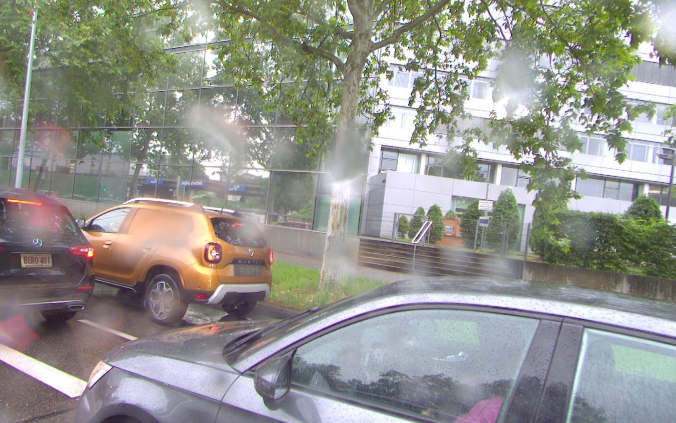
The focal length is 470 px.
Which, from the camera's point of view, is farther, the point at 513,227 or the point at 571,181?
the point at 513,227

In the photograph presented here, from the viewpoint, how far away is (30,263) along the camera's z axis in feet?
15.1

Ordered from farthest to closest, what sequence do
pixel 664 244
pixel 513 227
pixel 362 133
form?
1. pixel 513 227
2. pixel 664 244
3. pixel 362 133

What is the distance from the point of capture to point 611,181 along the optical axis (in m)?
49.4

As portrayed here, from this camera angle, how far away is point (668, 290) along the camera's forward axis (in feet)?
48.2

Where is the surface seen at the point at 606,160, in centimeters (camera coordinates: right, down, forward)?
(2559, -464, 4726)

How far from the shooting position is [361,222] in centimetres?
1937

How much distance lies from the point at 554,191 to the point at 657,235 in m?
8.56

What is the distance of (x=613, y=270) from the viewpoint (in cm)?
1565

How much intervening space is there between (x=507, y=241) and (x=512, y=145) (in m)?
11.0

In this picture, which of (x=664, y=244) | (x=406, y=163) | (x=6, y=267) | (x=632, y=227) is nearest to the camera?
(x=6, y=267)

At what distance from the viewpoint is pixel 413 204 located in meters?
38.3

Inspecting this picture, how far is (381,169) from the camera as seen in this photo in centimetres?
4551

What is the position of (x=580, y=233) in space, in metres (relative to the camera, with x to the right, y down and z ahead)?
(7.90, 0.72, 15.95)

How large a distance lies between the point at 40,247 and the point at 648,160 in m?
55.5

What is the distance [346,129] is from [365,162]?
32.0 feet

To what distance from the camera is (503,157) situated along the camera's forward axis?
150 feet

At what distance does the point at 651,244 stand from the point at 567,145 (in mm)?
8487

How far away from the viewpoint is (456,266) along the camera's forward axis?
18.1 meters

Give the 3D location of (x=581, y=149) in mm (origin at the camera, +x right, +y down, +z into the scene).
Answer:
(4277, -1037, 8671)

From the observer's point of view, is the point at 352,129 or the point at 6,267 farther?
the point at 352,129

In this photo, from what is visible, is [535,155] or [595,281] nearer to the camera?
[535,155]

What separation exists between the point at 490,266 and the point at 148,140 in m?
32.5
